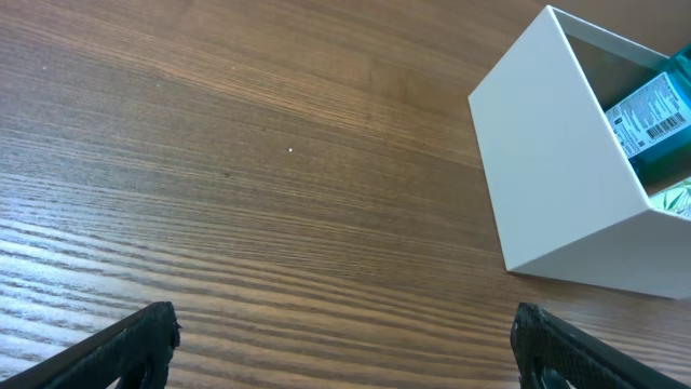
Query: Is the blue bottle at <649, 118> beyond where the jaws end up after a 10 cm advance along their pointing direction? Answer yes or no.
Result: Yes.
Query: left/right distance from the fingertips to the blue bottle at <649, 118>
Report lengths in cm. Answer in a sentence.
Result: The side-to-side move that centers the gripper on the blue bottle at <649, 118> is 26.4 cm to the right.
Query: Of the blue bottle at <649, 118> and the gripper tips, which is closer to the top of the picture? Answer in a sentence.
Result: The blue bottle at <649, 118> is closer to the top edge than the gripper tips.
